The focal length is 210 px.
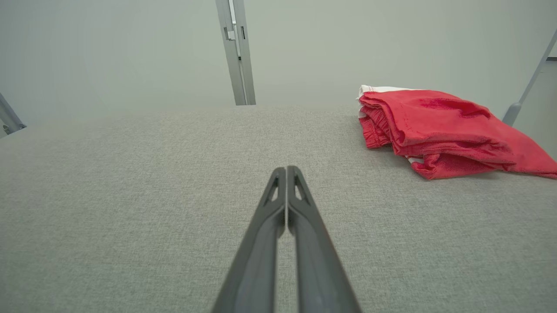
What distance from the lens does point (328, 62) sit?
0.700m

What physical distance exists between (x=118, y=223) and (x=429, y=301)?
0.293 meters

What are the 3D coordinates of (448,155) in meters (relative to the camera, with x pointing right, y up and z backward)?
(0.198, -0.001, -0.244)

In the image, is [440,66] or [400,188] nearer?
[400,188]

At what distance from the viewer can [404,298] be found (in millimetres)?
161

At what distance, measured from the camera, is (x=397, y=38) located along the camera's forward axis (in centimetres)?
65.0

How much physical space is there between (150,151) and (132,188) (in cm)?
7.8

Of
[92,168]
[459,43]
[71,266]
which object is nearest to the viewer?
[71,266]

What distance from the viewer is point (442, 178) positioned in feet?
0.815

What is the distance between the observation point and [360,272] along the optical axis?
17.6 cm

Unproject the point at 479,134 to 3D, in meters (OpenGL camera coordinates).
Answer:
(0.218, 0.022, -0.225)

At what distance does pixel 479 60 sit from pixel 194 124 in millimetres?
889

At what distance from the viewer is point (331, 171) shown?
26.4cm

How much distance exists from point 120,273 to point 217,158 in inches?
6.29

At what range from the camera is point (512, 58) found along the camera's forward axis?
2.145 feet

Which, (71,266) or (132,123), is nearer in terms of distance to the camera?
(71,266)

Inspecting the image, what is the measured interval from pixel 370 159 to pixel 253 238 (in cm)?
24.9

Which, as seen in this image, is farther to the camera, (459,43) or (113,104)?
(113,104)

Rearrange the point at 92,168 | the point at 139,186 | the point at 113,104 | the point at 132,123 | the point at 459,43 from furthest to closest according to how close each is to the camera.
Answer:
the point at 113,104
the point at 459,43
the point at 132,123
the point at 92,168
the point at 139,186

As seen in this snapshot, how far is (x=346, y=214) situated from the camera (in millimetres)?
216

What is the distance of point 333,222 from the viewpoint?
0.691 feet

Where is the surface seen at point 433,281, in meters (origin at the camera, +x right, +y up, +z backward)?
(0.125, -0.102, -0.167)

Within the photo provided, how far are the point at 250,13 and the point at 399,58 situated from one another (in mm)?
490
